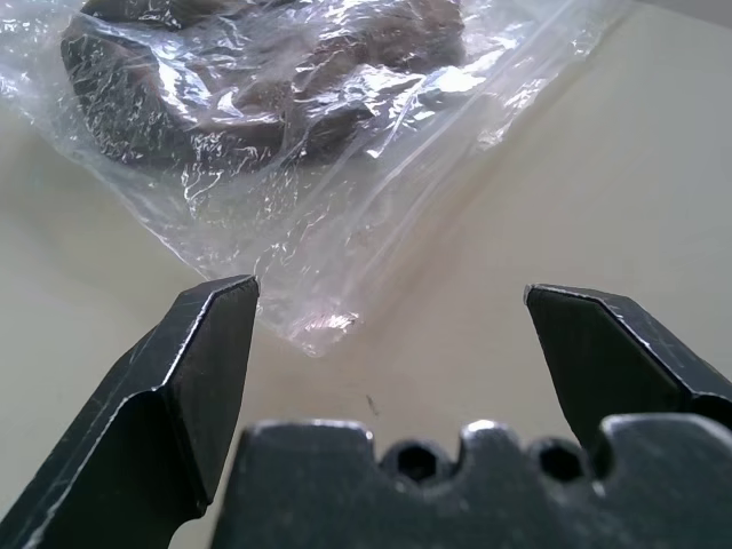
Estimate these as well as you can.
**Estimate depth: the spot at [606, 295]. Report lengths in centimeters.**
7.9cm

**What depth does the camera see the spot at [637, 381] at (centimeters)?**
6.7cm

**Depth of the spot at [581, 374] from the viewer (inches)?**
3.2in

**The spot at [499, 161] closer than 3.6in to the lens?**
no

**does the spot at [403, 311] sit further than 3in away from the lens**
yes

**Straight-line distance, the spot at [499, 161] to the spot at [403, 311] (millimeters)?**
82mm

